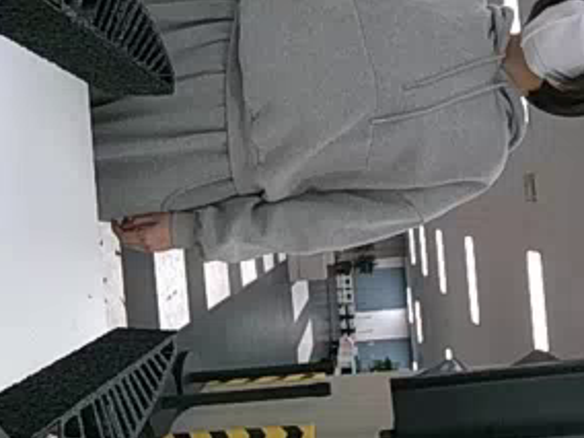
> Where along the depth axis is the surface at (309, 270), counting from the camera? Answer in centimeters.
About 686.9 centimeters.
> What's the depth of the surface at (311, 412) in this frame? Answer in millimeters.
About 2459 millimeters.
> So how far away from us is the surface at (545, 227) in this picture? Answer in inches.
About 142.1 inches.
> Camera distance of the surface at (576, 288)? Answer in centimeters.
About 314.6 centimeters.
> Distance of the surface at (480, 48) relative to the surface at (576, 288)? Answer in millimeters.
About 3162 millimeters.
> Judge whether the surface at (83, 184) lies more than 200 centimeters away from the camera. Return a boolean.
False
